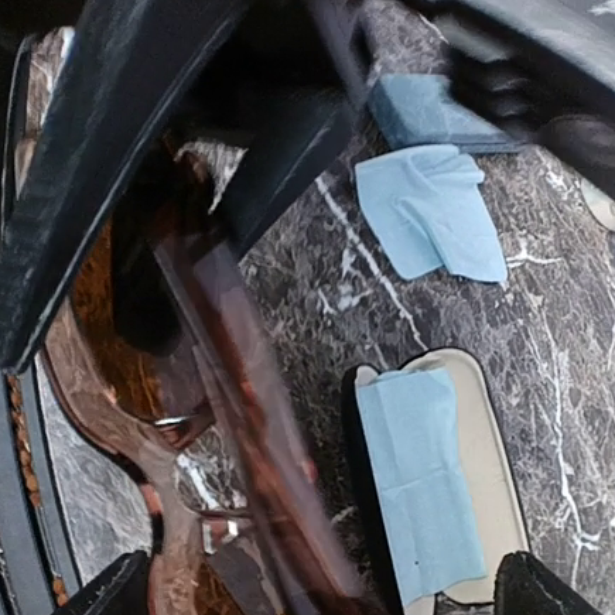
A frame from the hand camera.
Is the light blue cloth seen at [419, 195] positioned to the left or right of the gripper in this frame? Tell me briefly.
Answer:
I'd say right.
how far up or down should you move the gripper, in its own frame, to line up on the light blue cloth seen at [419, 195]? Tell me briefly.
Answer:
Roughly 1.3 inches up.
